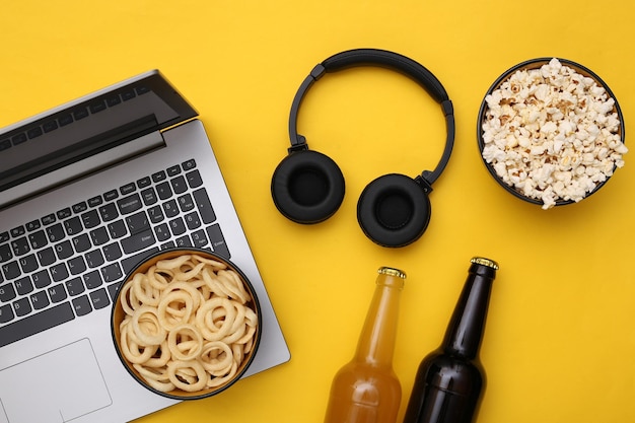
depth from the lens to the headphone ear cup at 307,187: 39.3 inches
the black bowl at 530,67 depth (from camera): 37.8 inches
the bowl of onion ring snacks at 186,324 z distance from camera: 35.4 inches
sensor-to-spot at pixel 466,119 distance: 39.9 inches
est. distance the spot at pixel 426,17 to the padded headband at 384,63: 3.1 inches
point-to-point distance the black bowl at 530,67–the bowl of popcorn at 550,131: 3.0 inches
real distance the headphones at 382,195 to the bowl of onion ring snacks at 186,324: 9.9 inches
